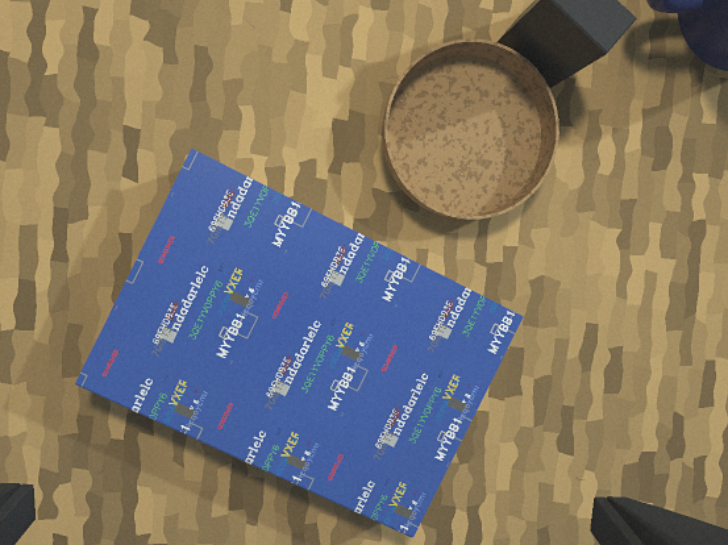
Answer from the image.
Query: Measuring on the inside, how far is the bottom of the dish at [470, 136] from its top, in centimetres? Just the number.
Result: 1.6
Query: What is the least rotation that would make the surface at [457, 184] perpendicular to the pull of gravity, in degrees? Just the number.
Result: 0
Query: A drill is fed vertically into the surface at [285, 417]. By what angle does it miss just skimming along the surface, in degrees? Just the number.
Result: 90
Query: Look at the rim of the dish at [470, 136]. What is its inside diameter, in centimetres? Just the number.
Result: 8.6
